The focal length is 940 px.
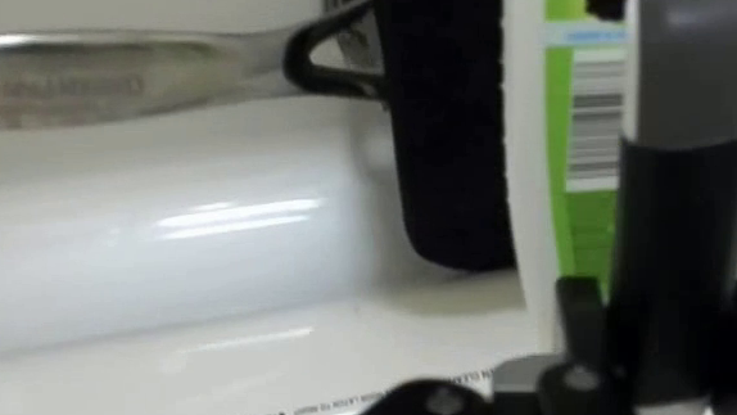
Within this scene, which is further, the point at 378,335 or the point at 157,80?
the point at 378,335

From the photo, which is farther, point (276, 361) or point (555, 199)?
point (276, 361)

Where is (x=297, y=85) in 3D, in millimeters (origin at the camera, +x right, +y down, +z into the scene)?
(-22, -39, 309)

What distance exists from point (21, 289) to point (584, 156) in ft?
1.138

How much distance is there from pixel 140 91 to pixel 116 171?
7.43 inches

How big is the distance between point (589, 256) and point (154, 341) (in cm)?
21.3

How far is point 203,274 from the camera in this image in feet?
1.498

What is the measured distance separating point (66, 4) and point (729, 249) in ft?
1.111

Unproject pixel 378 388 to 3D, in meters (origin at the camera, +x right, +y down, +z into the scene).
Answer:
(0.004, 0.064, 0.334)

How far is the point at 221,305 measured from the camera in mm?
448

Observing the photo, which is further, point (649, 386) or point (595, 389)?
point (649, 386)

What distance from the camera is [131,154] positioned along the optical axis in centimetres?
46.5

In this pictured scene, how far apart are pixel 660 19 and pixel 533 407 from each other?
5.5 cm

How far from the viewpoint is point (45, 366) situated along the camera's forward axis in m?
0.335

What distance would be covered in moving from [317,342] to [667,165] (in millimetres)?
231

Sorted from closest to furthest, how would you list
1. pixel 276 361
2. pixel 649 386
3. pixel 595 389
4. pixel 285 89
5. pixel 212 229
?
1. pixel 595 389
2. pixel 649 386
3. pixel 285 89
4. pixel 276 361
5. pixel 212 229

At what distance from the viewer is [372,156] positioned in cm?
48.5

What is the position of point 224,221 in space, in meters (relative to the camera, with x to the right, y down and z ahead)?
(-0.069, 0.007, 0.471)

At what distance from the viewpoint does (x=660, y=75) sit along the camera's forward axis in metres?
0.123

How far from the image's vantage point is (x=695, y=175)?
0.129 meters

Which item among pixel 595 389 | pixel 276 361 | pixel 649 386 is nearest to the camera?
pixel 595 389

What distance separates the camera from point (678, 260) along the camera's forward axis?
0.135 meters

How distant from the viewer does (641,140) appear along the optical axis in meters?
0.128
